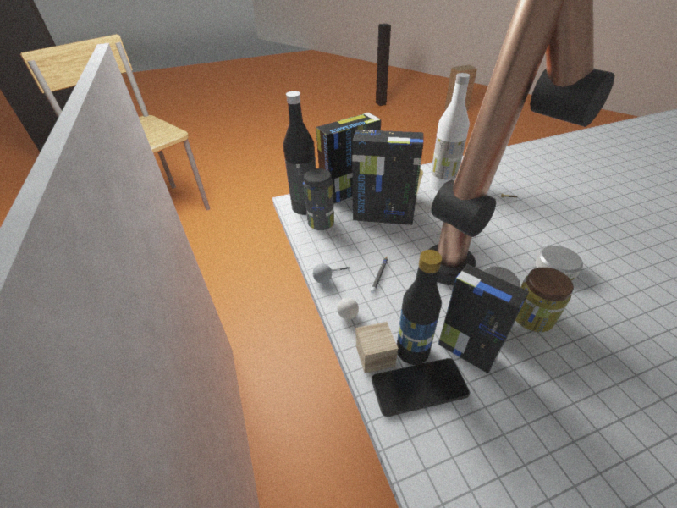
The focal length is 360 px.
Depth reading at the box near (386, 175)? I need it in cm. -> 84.6 cm.
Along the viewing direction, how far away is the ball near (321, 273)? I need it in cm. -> 75.9 cm.
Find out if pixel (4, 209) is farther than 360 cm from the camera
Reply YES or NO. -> NO.
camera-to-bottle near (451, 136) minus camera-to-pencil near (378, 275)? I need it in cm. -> 13.9 cm.
